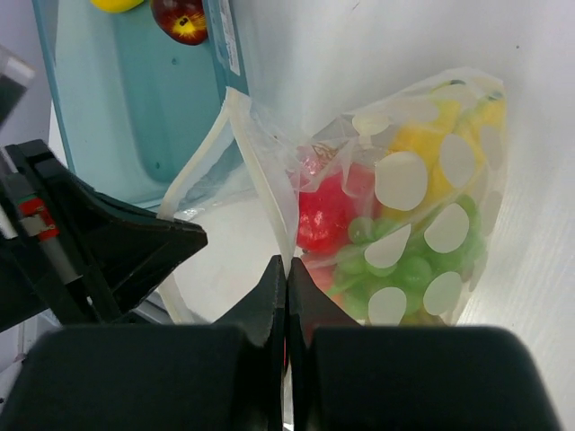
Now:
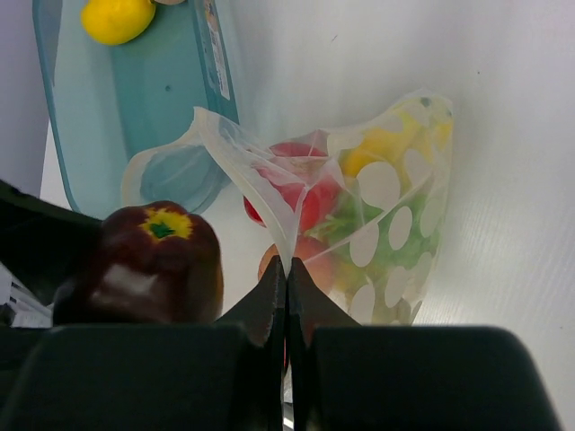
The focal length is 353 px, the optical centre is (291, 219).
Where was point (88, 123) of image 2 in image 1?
[92, 98]
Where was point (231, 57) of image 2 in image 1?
[241, 26]
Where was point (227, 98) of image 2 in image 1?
[237, 74]
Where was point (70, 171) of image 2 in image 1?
[74, 150]
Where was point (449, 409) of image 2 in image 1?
on the gripper
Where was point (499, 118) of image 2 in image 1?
[539, 100]
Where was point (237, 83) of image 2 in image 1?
[248, 56]
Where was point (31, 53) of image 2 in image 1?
[31, 21]
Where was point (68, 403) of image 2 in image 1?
on the gripper
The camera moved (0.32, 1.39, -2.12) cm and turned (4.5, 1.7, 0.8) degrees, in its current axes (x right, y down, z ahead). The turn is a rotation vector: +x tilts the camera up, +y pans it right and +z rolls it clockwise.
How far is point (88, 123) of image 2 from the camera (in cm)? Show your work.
In image 1: (92, 98)
Lens distortion: small
Corrected for the turn = (92, 98) rotated by (-4.5, -1.7, -0.8) degrees = (81, 129)
Disparity in x = 81 - 88 = -7 px, too small to triangulate
Depth ~ 49.2 cm
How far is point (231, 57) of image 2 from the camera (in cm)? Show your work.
In image 1: (241, 26)
Lens distortion: small
Corrected for the turn = (241, 26) rotated by (-4.5, -1.7, -0.8) degrees = (230, 61)
Disparity in y = 61 - 57 = 4 px, too small to triangulate
Depth ~ 42.8 cm
